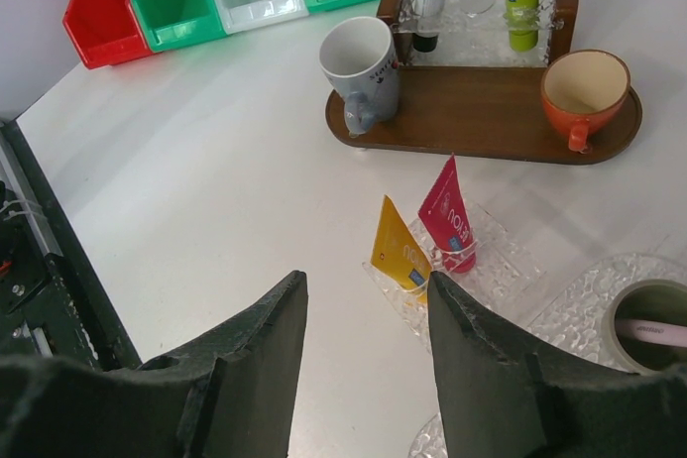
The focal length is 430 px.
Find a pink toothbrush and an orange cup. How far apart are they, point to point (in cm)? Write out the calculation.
Pink toothbrush: at (664, 334), depth ~ 28.9 cm
Orange cup: at (586, 82), depth ~ 34.7 cm
Offset in the image plane ~ 19.4 cm
Depth offset = 34.7 - 28.9 = 5.8 cm
Total distance = sqrt(offset in the image plane**2 + depth offset**2) = sqrt(19.4**2 + 5.8**2) = 20.2 cm
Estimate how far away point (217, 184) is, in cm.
51.3
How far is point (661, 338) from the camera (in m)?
0.290
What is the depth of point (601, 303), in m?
0.349
